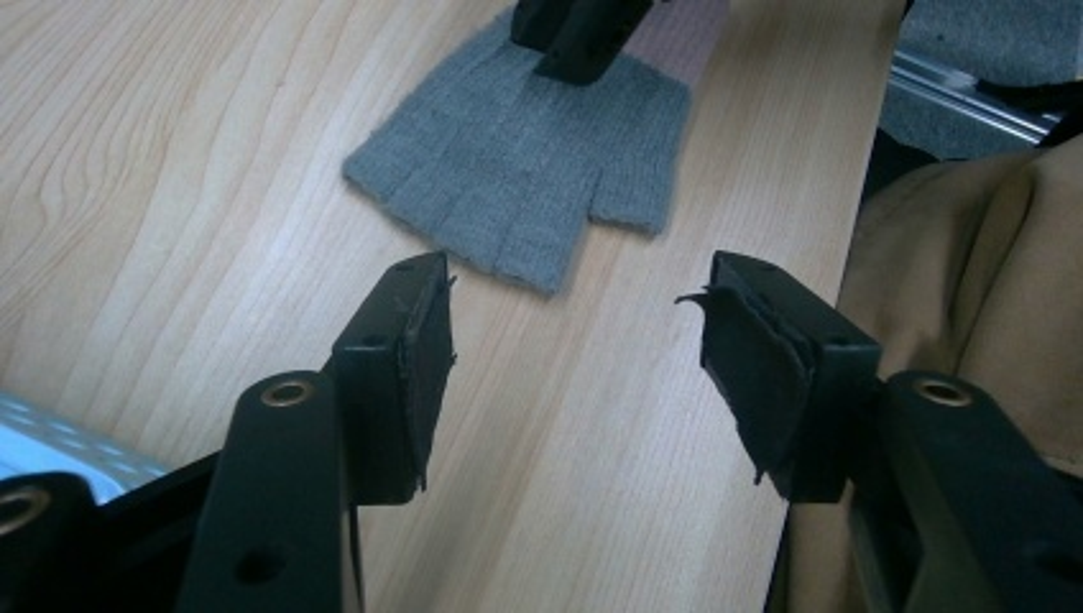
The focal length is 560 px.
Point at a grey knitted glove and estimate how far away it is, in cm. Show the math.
Pixel: (509, 154)
Endpoints: (478, 35), (666, 215)
Apparent size = √((666 - 478)² + (215 - 35)²) = 260 px
Real size ≈ 10.8 cm
Depth = focal length × real size / apparent size = 560 × 10.8 / 260 = 23.3 cm
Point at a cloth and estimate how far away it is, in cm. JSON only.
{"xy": [964, 266], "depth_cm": 21.7}
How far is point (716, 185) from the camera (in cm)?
22.2
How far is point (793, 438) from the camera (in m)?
0.079
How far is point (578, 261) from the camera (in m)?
0.206
